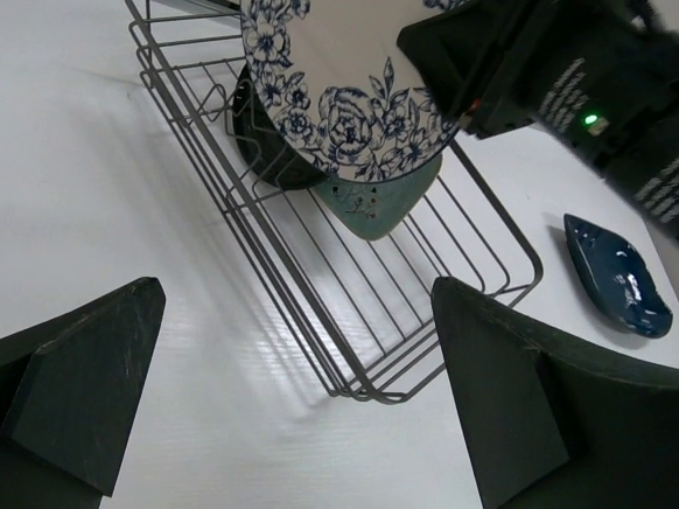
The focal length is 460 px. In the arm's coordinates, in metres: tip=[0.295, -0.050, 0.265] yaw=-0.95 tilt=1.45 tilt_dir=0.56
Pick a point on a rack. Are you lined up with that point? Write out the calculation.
Rack: at (350, 298)
Going straight down, the gripper lands at: (169, 413)
Gap right in the image ≈ 0.159 m
Gap up in the image ≈ 0.120 m
Image right, in the arm's axes = (cos(yaw), sin(yaw)) = (cos(-0.95), sin(-0.95)) = (0.582, -0.813)
Image up, in the arm's axes = (-sin(yaw), cos(yaw)) = (0.813, 0.582)
Move = gap right × image right + gap up × image up = 0.159 × (0.582, -0.813) + 0.120 × (0.813, 0.582) = (0.190, -0.059) m
Target = tip + move = (0.295, -0.050) + (0.190, -0.059) = (0.485, -0.109) m
Length of the move = √(0.190² + (-0.059)²) = 0.199 m
Lined up (within 0.02 m)? 0.199 ≥ 0.02, so no
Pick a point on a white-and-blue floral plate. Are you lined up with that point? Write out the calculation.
White-and-blue floral plate: at (324, 12)
Going straight down, the gripper lands at: (169, 413)
Gap right in the image ≈ 0.040 m
Gap up in the image ≈ 0.245 m
Image right, in the arm's axes = (cos(yaw), sin(yaw)) = (cos(-0.95), sin(-0.95)) = (0.582, -0.813)
Image up, in the arm's axes = (-sin(yaw), cos(yaw)) = (0.813, 0.582)
Move = gap right × image right + gap up × image up = 0.040 × (0.582, -0.813) + 0.245 × (0.813, 0.582) = (0.222, 0.110) m
Target = tip + move = (0.295, -0.050) + (0.222, 0.110) = (0.517, 0.060) m
Length of the move = √(0.222² + 0.110²) = 0.248 m
Lined up (within 0.02 m)? 0.248 ≥ 0.02, so no
